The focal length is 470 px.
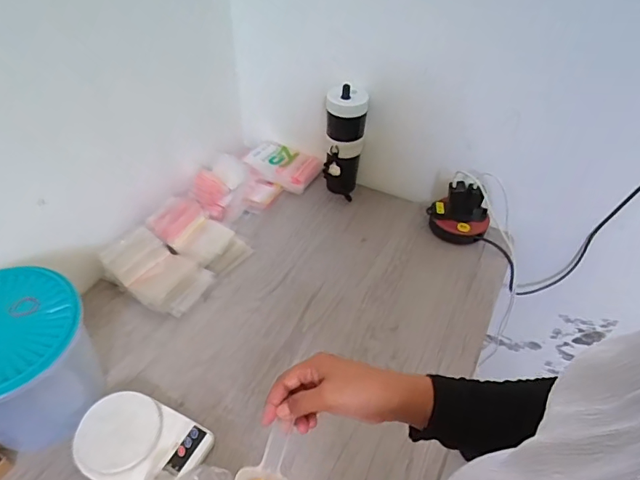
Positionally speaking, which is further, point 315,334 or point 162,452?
point 315,334

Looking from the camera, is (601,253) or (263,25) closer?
(263,25)

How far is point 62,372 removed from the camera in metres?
0.63

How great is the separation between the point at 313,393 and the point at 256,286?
0.47 meters

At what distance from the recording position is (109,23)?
0.90 m

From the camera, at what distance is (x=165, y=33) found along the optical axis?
0.91 metres

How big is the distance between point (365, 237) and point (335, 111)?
0.27m

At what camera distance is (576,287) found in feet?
3.60

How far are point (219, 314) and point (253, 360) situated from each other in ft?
0.38

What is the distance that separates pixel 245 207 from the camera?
102.8cm

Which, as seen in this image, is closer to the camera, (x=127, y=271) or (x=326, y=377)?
(x=326, y=377)

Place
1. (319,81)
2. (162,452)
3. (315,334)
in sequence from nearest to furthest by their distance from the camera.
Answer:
(162,452) → (315,334) → (319,81)

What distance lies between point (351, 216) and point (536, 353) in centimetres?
67.2

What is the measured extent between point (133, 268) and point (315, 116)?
20.51 inches

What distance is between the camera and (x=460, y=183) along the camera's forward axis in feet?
3.20

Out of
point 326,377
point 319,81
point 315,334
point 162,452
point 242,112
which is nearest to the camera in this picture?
point 326,377

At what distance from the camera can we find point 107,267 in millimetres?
838

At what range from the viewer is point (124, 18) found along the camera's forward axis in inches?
35.11

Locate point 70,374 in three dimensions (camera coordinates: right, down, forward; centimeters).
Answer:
(-34.9, 18.8, 63.5)

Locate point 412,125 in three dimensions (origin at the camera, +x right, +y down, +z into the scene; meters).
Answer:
(0.194, -0.240, 1.003)

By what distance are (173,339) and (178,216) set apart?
256 millimetres

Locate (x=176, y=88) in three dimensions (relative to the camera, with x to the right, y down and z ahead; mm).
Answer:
(-305, -320, 999)

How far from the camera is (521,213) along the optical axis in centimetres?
101.7
